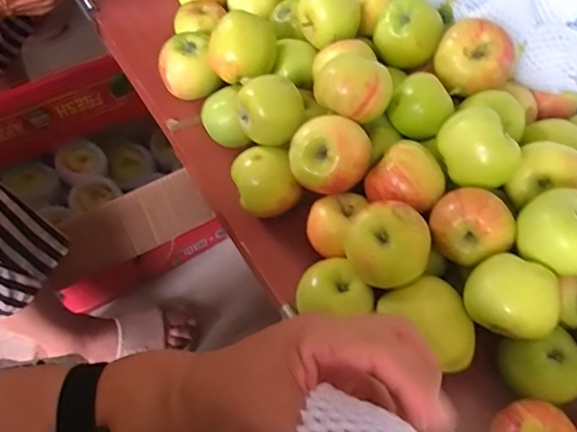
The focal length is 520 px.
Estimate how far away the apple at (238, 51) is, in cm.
50.8
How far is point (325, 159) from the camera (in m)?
0.41
